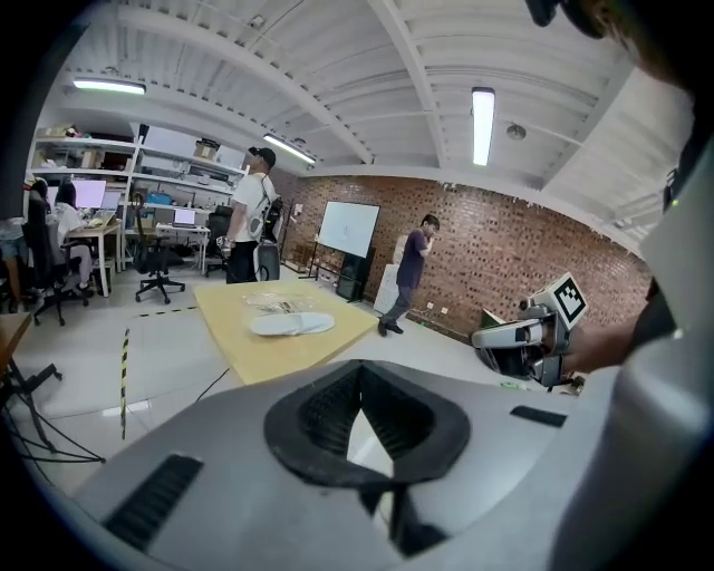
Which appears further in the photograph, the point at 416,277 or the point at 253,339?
the point at 416,277

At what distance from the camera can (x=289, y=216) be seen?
13.625 feet

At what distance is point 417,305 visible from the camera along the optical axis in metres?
2.825

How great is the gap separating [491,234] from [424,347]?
199.3 centimetres

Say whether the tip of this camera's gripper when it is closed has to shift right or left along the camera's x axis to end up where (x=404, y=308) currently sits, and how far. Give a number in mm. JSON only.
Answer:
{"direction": "right", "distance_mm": 593}

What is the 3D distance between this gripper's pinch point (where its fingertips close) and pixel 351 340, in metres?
0.484

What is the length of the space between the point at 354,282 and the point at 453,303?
1721mm

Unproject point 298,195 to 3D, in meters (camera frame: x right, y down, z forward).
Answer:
(-1.645, -2.314, 4.204)

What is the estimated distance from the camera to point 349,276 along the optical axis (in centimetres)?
304.0

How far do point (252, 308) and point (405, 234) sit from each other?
2757mm

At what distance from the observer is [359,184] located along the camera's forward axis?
3274 mm

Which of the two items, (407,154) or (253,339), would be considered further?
(407,154)

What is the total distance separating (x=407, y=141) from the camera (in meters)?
2.309

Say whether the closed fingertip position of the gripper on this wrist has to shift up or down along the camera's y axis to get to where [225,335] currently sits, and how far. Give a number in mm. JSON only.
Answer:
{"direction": "down", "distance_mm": 102}

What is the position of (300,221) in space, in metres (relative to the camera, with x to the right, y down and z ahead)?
(-1.516, -1.540, 4.169)

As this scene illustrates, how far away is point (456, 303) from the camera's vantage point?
2.493 meters

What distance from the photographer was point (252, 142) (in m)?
2.593

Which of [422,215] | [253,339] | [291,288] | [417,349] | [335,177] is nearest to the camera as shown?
[253,339]

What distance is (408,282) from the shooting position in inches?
81.43

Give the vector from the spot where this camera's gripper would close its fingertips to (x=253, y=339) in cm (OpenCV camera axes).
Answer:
(-30.4, 11.6, 30.7)

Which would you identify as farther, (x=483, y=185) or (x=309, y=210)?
(x=309, y=210)

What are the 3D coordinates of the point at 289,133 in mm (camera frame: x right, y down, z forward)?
(-1399, -2986, 2635)

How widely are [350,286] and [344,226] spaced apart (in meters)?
1.077

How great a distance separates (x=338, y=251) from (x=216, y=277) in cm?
214.5

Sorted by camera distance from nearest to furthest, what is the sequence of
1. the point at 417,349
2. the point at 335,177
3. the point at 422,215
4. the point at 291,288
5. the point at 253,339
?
1. the point at 253,339
2. the point at 291,288
3. the point at 417,349
4. the point at 422,215
5. the point at 335,177

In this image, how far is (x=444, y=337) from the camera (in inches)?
100.05

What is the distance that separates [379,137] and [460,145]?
1.346 meters
